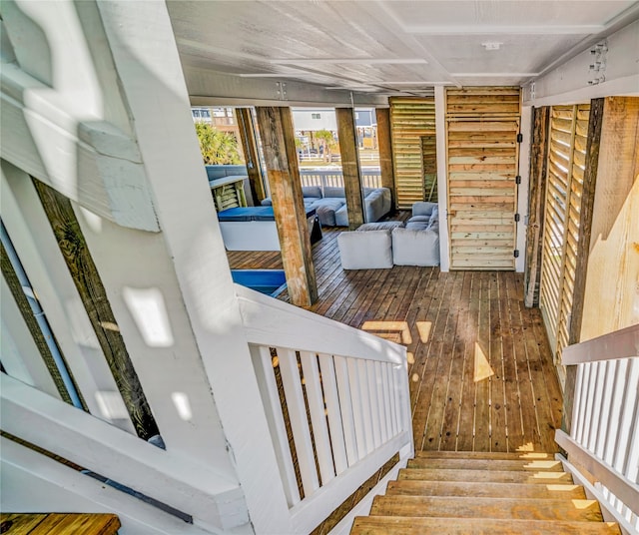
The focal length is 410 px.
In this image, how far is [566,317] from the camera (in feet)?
10.4

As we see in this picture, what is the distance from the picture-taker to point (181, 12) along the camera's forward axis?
102 cm

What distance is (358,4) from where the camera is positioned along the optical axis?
3.17ft

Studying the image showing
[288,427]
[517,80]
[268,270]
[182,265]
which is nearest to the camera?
[182,265]

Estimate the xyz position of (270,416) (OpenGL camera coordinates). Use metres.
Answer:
(-0.12, -0.35, -0.98)

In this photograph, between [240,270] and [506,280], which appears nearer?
[506,280]

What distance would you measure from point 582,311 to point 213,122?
51.3 feet

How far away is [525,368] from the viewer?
371cm

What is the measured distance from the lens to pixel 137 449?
734 mm

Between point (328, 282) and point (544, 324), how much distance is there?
2741mm

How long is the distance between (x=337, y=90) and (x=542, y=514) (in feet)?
16.9

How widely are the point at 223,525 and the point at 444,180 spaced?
206 inches

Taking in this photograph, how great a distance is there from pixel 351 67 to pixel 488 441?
2718mm

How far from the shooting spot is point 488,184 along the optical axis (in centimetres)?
530

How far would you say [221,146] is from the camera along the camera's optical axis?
40.7 ft

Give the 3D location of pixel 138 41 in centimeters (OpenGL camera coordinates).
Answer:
(-21, 26, -48)

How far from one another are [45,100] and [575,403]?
272 cm

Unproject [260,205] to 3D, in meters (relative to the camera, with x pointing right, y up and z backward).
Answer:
(-1.38, 1.45, -9.59)

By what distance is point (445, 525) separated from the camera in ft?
5.06

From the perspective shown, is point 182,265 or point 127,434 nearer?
point 182,265

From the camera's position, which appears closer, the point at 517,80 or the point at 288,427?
the point at 288,427

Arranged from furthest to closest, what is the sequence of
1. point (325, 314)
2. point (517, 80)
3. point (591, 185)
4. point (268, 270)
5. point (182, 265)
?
point (268, 270) → point (325, 314) → point (517, 80) → point (591, 185) → point (182, 265)

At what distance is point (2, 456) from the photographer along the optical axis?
74 cm
